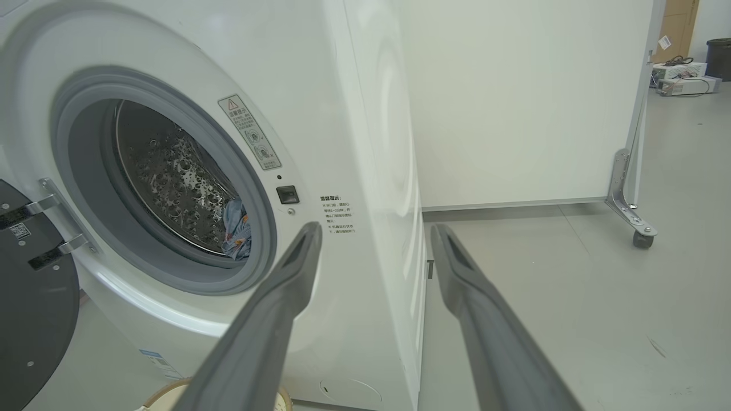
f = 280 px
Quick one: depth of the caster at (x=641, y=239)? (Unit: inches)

27.5 inches

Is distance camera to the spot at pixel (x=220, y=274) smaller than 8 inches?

Nope

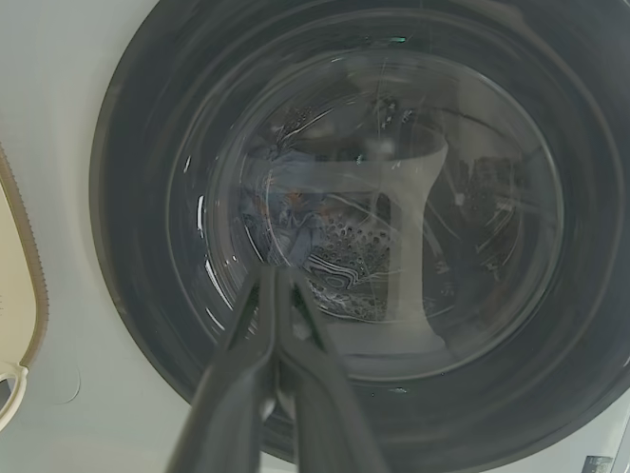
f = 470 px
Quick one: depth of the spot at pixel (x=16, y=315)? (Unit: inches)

15.8 inches

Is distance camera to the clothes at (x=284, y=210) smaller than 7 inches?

Nope

